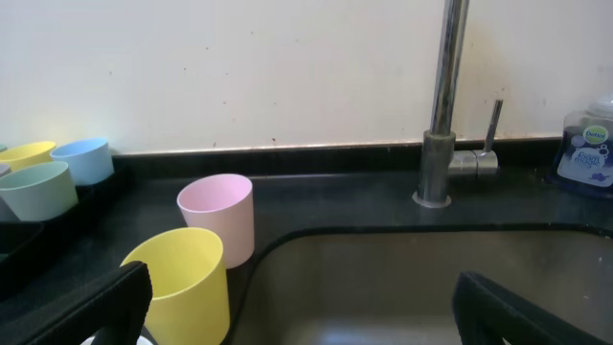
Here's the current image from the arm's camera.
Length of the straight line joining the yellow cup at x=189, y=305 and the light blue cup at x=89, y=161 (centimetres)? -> 35.0 cm
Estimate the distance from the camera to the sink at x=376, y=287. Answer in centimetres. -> 34.7 cm
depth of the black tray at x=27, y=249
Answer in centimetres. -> 32.9 cm
